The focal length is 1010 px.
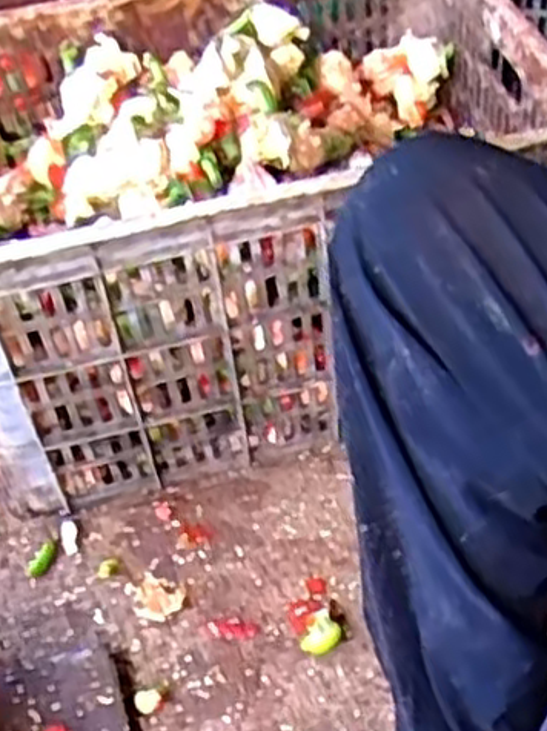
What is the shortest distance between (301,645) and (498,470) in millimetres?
330

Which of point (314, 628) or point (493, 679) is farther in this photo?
point (314, 628)

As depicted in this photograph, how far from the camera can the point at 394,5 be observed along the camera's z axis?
0.98 m

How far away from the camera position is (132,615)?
0.81 m

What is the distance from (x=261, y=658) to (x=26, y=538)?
246 mm

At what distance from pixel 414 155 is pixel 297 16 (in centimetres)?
49.6

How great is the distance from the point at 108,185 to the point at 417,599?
1.521ft

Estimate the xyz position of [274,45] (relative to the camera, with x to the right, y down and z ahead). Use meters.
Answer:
(0.002, -0.287, 0.939)

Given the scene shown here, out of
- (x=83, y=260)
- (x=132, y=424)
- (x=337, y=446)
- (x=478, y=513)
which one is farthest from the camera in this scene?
(x=337, y=446)

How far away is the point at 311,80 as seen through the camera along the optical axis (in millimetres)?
972

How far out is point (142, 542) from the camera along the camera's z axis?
86.5 centimetres

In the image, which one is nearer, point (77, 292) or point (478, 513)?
point (478, 513)

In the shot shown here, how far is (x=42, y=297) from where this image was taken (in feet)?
2.40

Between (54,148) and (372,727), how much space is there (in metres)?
0.57

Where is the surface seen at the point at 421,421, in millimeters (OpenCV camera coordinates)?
(76, 29, 511)

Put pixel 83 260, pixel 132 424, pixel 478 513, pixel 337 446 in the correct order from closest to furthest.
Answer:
pixel 478 513 < pixel 83 260 < pixel 132 424 < pixel 337 446

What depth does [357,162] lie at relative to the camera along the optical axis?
89.6 cm

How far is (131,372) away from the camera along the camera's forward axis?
2.653 feet

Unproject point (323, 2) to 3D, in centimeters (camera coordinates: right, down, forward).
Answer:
(4.7, -33.2, 95.9)

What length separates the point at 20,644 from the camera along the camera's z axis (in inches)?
31.82

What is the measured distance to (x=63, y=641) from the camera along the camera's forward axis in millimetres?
800

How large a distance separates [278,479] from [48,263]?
303 mm

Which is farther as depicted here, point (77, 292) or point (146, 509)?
point (146, 509)
